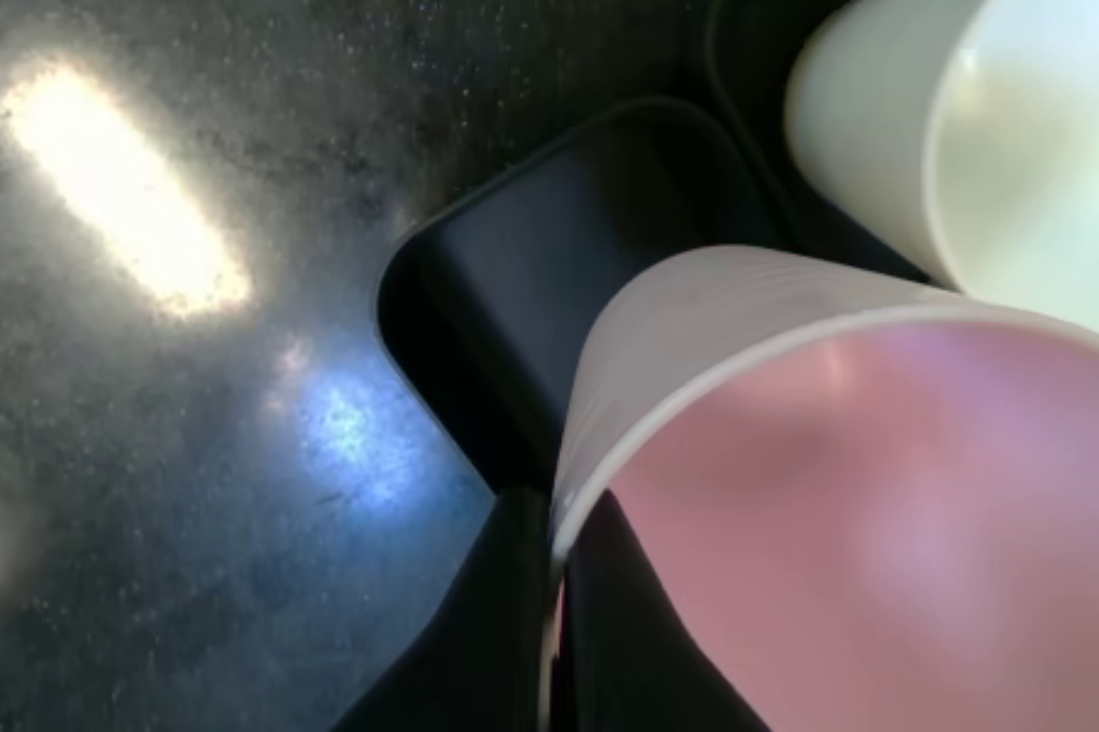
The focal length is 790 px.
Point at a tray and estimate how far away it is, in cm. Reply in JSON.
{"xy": [636, 193], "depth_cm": 21.1}
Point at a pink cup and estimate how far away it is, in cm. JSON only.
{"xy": [946, 508], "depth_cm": 13.0}
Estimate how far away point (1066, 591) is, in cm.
11.0
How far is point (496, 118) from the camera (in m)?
0.206
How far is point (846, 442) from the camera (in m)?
0.149
